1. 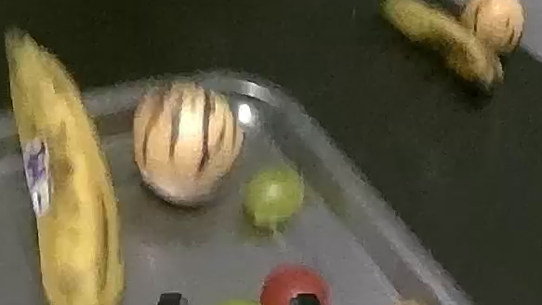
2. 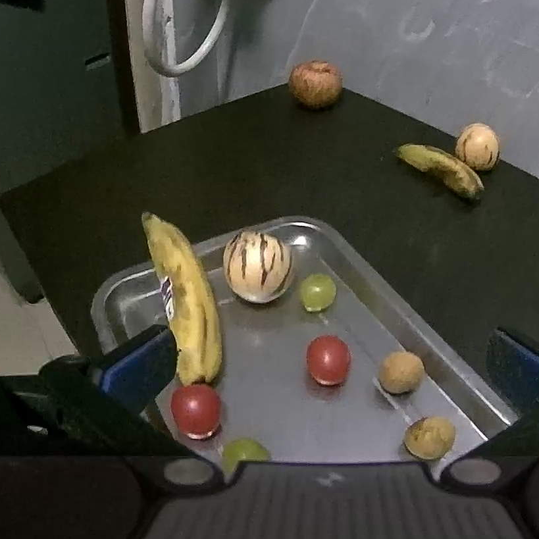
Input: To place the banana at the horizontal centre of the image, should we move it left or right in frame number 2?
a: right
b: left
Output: b
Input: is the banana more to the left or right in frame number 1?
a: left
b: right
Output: a
